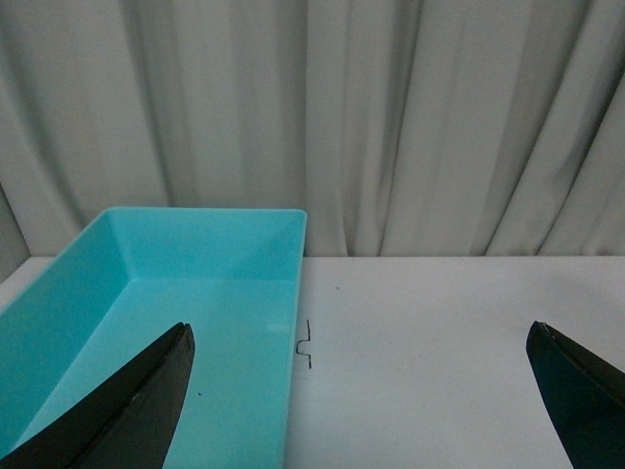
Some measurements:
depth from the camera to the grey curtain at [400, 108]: 48.7 cm.
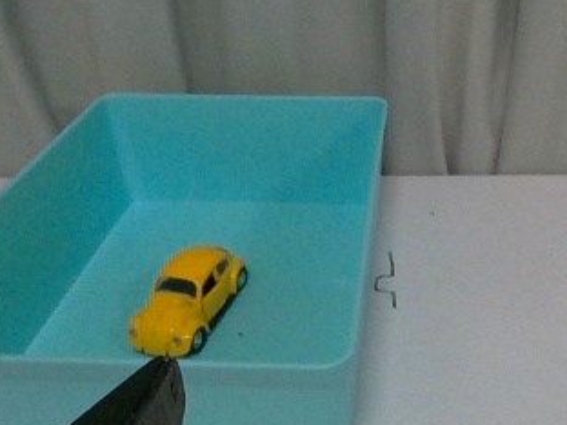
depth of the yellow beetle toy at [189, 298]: 46.4 cm.
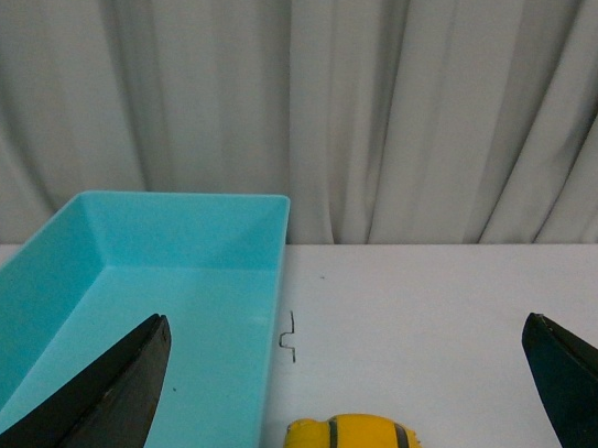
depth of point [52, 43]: 43.2 cm.
